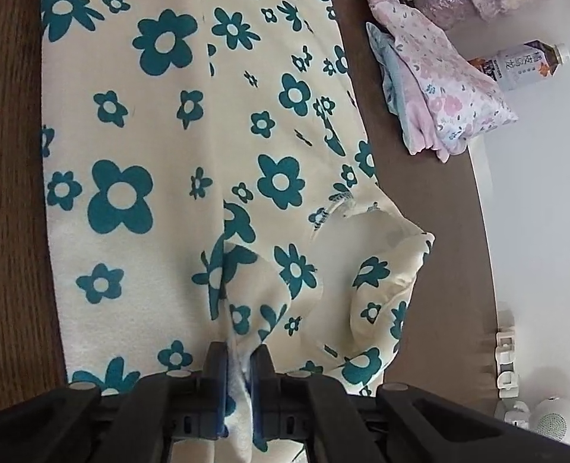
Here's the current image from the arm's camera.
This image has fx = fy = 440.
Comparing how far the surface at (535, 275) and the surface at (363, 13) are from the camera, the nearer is the surface at (363, 13).
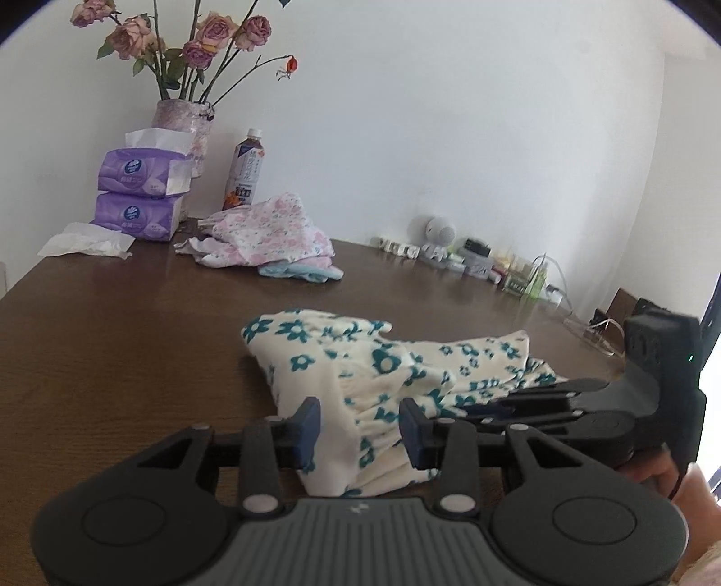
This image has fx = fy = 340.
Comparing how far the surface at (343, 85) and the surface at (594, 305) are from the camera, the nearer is the surface at (343, 85).
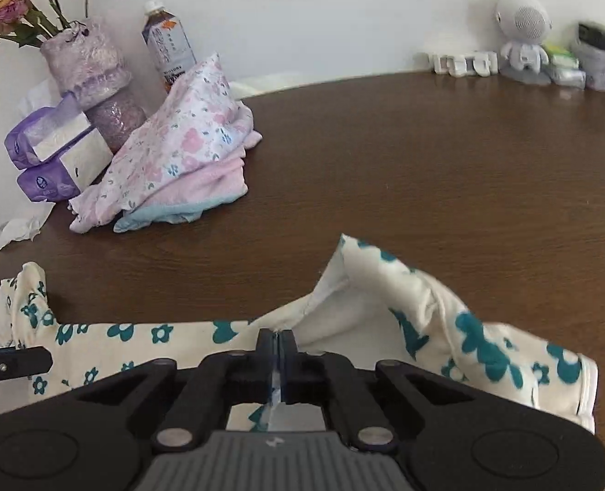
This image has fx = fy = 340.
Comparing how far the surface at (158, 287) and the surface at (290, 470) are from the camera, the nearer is the surface at (290, 470).
